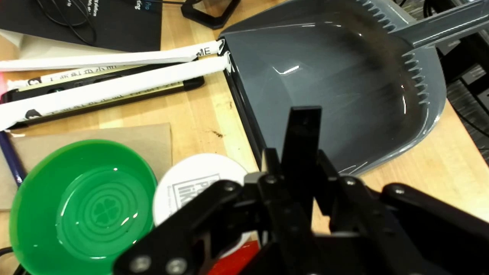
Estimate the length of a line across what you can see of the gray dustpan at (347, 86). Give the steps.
True size ≈ 22.4 cm
Opposite edges: (230, 86), (445, 86)
Size in the image = 445 − 230 = 215 px
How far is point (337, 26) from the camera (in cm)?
37.0
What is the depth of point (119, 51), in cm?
33.5
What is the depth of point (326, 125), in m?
0.325
